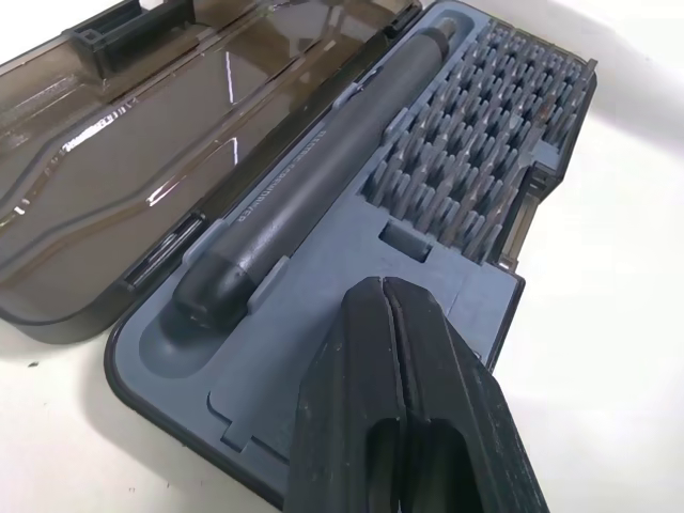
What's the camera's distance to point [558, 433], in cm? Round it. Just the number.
12

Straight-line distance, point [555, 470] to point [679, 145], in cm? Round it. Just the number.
16

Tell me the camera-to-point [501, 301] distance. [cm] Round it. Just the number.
11

